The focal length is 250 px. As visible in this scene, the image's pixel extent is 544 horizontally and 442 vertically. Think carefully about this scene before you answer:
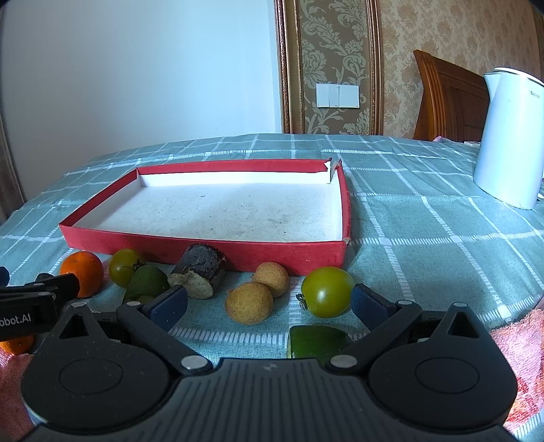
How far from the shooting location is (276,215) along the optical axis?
0.909 ft

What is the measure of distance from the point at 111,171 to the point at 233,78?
55.0cm

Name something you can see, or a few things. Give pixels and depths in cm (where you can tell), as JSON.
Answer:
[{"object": "green tomato", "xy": [327, 291], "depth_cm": 14.8}, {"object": "empty red tray", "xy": [204, 243], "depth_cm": 18.5}, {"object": "pink towel", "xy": [516, 343]}, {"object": "wooden headboard", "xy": [445, 98], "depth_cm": 80.1}, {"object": "white electric kettle", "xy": [510, 139]}]

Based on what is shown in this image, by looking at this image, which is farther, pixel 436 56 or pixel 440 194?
pixel 436 56

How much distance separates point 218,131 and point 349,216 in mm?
797

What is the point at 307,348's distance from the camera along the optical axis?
115 millimetres

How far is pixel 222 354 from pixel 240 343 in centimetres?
1.4

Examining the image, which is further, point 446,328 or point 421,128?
point 421,128

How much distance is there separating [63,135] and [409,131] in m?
1.495

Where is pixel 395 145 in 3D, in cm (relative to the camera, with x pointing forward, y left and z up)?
(53.4, -30.3, 19.7)

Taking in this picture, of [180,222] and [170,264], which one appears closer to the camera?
[170,264]

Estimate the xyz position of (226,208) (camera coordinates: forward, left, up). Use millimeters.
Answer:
(296, 51, 22)

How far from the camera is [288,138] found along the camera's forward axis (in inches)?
23.09

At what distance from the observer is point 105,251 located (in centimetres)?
22.3

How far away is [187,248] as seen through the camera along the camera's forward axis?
19.2 centimetres

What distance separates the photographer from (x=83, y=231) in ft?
0.695

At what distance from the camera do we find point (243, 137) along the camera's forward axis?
0.618 m

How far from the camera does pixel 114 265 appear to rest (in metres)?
0.178
